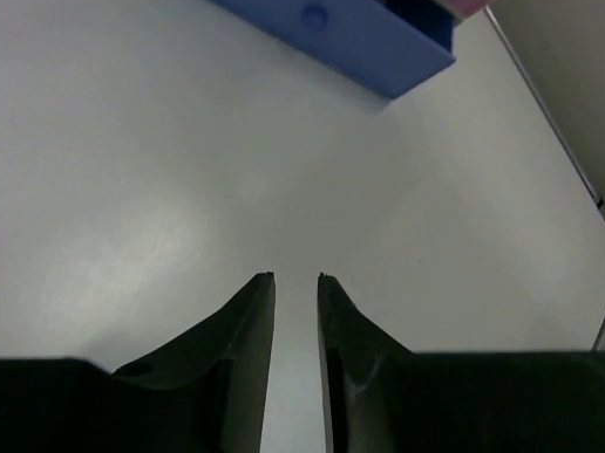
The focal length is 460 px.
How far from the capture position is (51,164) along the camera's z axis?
263 millimetres

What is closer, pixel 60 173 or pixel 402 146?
pixel 60 173

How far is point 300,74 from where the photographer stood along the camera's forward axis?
1.225 feet

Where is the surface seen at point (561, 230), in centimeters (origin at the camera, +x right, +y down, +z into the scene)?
(30.5, 0.4, 53.2)

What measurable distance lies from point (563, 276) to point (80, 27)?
1.719ft

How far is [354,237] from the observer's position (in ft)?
1.202

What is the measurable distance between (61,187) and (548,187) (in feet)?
1.677

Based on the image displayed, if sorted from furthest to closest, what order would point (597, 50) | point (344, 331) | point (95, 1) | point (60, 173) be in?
point (597, 50)
point (95, 1)
point (60, 173)
point (344, 331)

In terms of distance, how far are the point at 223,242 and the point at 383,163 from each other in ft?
0.555

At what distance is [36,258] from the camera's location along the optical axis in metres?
0.249

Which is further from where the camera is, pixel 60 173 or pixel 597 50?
pixel 597 50

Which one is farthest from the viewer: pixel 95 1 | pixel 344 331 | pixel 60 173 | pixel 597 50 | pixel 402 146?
pixel 597 50

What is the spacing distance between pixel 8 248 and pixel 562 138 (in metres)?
0.654

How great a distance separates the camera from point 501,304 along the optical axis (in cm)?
44.5

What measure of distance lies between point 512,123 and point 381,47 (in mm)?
244

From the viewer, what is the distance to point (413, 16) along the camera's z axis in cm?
40.1

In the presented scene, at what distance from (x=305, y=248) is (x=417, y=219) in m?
0.124

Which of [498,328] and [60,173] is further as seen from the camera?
[498,328]

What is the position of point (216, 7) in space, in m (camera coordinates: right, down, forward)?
(-0.065, -0.164, 0.345)

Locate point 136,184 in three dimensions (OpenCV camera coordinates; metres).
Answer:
(-0.102, -0.026, 0.285)

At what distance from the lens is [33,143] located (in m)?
0.260

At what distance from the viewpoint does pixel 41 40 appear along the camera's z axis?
274 millimetres

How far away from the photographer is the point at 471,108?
48.8 centimetres
